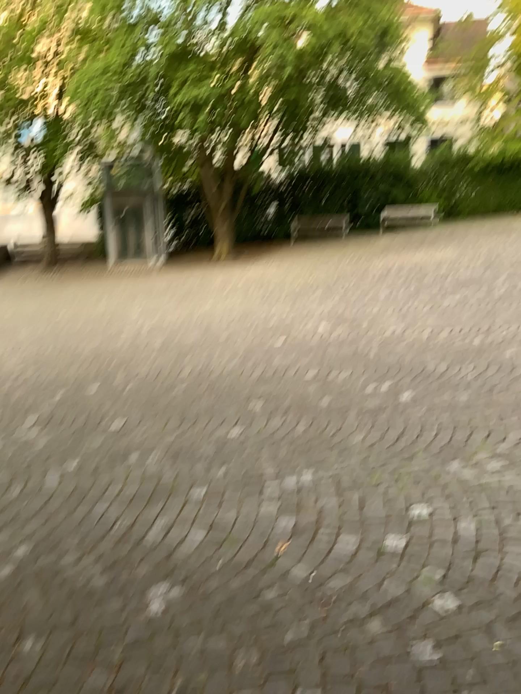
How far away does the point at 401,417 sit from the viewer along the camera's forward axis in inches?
164

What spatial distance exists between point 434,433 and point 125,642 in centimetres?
238

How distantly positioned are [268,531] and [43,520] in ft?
4.21

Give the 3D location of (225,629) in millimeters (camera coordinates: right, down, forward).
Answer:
(-143, 1122, 2281)

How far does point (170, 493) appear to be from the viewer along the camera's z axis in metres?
3.35

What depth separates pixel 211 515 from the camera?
3.08 m

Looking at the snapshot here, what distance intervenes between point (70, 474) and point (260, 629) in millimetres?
1935

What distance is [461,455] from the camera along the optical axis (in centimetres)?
348

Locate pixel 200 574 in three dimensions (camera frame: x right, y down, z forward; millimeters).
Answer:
(-274, 1036, 2605)

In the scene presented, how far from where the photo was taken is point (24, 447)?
14.1 feet

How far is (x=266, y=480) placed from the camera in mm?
3414

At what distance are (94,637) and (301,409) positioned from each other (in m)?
2.53

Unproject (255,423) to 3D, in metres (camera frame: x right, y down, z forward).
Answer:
(-0.05, 0.59, 4.35)

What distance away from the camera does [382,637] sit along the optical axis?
84.7 inches

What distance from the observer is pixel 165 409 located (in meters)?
4.84

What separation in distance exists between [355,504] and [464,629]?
95cm

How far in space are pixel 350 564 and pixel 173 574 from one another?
80 cm

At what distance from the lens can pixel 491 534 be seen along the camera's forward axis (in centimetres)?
268
